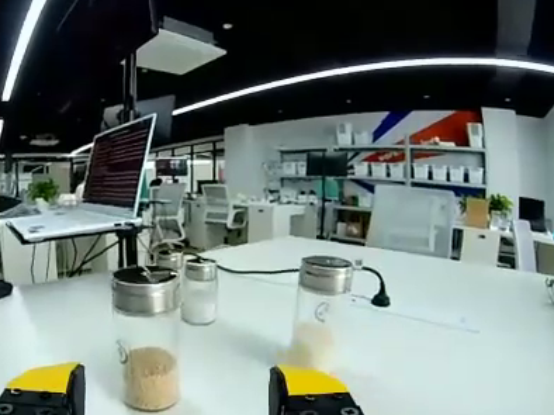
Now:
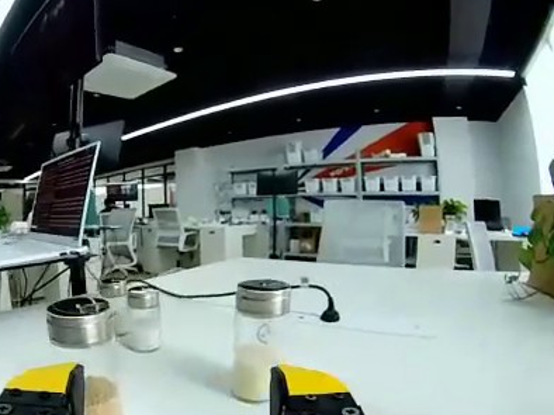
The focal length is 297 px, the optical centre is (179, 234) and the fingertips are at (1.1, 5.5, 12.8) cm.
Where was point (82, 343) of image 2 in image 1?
[147, 312]
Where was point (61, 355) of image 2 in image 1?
[122, 324]
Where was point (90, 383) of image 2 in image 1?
[149, 355]
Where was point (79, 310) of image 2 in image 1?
[147, 278]
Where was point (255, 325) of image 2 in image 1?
[314, 303]
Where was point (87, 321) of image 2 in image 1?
[155, 289]
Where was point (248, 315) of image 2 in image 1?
[310, 291]
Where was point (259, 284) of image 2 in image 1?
[323, 261]
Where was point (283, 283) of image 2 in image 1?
[346, 261]
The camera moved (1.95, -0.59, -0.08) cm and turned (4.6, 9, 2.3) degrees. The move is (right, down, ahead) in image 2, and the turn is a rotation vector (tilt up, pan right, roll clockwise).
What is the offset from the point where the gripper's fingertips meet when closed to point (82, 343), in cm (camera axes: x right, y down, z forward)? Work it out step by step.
In image 1: (147, 312)
Lens distortion: too large to triangulate
Depth ≈ 20.2 cm
Right of the camera ≈ -7.2 cm
Down from the camera ≈ 8.2 cm
From the fingertips = (right, down, depth) − fingertips = (-7.2, 8.2, 20.2) − (1.1, 5.5, 12.8) = (-8.3, 2.7, 7.4) cm
Would closing now pinch that exact spot? no
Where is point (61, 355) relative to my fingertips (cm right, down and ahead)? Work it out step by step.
In image 1: (122, 324)
Lens distortion: too large to triangulate
Depth ≈ 20.3 cm
Right of the camera ≈ -9.1 cm
Down from the camera ≈ 9.4 cm
From the fingertips = (right, down, depth) − fingertips = (-9.1, 9.4, 20.3) − (1.1, 5.5, 12.8) = (-10.2, 3.9, 7.5) cm
Would closing now pinch that exact spot? no
